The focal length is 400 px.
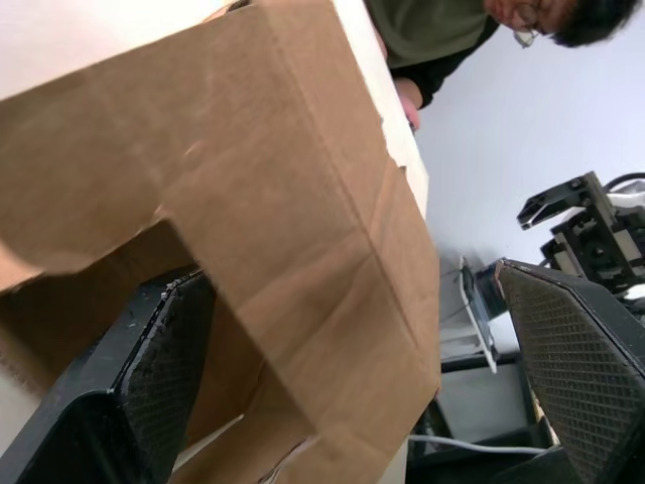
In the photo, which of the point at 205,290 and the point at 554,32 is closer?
the point at 205,290

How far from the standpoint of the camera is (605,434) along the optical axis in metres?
0.063

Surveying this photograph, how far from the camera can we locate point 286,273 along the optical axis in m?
0.090

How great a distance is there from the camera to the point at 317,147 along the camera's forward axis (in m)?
0.091

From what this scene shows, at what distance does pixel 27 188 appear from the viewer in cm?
6.3

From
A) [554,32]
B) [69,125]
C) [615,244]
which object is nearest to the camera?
[69,125]

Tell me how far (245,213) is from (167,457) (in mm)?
48

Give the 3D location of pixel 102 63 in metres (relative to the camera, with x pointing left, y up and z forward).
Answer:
(0.037, 0.029, 0.066)

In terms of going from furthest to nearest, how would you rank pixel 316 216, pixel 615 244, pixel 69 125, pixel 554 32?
1. pixel 554 32
2. pixel 615 244
3. pixel 316 216
4. pixel 69 125

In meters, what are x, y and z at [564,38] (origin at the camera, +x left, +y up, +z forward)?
(-0.509, 0.416, 0.821)

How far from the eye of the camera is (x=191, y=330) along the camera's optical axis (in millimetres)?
75

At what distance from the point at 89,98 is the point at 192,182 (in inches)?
0.85

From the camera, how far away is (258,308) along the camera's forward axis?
0.086 metres

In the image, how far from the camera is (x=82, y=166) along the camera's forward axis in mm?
66

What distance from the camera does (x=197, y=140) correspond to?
7.6 centimetres

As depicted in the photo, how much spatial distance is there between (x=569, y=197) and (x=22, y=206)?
210 millimetres

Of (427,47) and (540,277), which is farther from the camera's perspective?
(427,47)

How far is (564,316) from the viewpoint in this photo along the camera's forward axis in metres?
0.073

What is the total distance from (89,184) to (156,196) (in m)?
0.011

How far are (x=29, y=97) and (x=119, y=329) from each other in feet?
0.129

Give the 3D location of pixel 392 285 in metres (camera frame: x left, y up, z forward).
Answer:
(-0.019, -0.013, 0.109)

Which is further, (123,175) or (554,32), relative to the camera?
(554,32)

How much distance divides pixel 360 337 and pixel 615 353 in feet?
0.185
